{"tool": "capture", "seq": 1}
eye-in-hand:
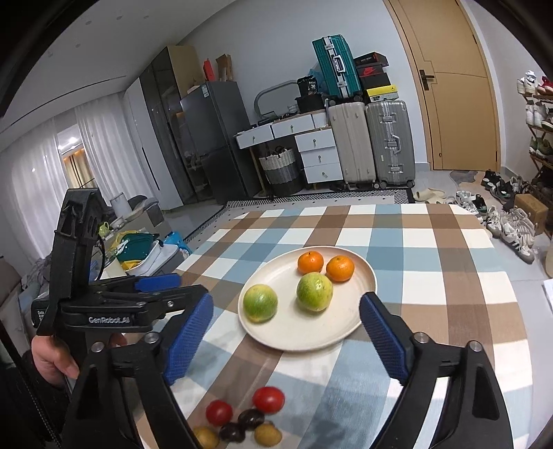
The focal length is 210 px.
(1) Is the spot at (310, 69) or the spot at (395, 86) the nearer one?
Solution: the spot at (395, 86)
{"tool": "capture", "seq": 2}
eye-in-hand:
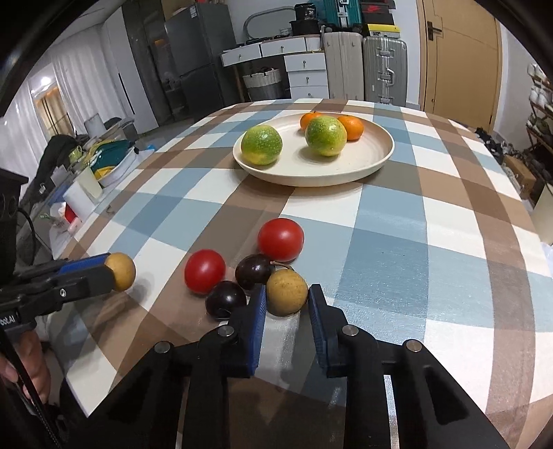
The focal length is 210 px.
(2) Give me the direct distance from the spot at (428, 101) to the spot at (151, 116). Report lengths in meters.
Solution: around 3.54 meters
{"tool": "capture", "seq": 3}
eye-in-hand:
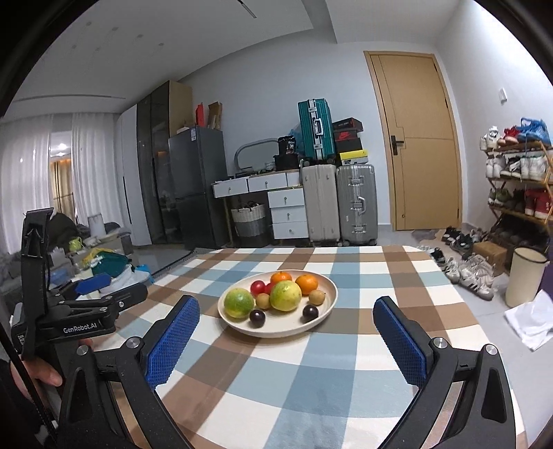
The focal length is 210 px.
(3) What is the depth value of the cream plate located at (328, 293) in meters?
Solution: around 0.36 meters
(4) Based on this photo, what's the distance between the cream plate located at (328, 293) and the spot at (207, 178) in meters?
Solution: around 2.21 meters
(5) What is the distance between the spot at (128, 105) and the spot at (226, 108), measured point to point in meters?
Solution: around 1.90 meters
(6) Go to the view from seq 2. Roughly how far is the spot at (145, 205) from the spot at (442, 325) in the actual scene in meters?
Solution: around 0.35 meters
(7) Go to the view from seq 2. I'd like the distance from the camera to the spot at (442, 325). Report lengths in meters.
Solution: around 0.10 meters
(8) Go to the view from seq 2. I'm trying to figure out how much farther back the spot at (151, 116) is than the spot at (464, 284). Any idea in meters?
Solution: around 2.13 meters
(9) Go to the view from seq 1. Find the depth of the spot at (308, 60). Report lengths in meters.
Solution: around 1.60 meters
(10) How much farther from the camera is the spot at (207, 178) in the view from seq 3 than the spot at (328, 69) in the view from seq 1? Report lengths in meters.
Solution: 0.89 meters
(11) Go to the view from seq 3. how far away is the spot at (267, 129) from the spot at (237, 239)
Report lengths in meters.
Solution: around 1.36 meters
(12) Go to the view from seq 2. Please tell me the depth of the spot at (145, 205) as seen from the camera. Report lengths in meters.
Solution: around 0.24 meters
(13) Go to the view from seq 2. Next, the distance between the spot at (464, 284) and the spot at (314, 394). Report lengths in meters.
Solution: around 0.13 meters
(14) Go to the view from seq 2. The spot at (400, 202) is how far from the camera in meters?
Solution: around 0.18 meters
